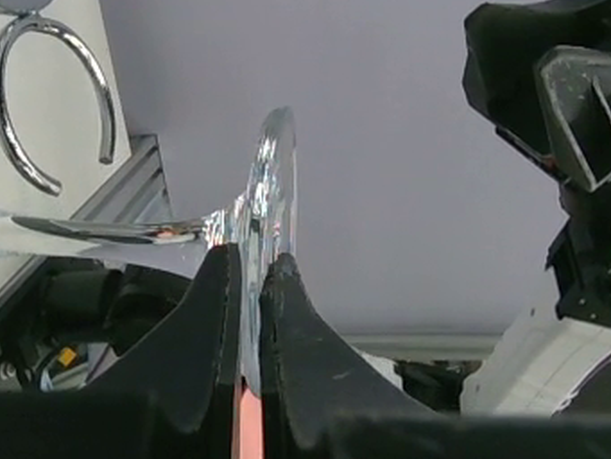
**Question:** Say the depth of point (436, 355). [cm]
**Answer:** approximately 91.2 cm

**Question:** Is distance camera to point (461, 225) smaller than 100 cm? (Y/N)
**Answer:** Y

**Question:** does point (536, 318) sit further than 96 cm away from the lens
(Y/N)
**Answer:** N

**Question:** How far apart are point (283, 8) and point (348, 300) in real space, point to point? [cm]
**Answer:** approximately 37.9 cm

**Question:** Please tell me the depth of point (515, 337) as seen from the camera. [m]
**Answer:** approximately 0.561 m

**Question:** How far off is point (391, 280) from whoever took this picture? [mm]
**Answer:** approximately 890 mm

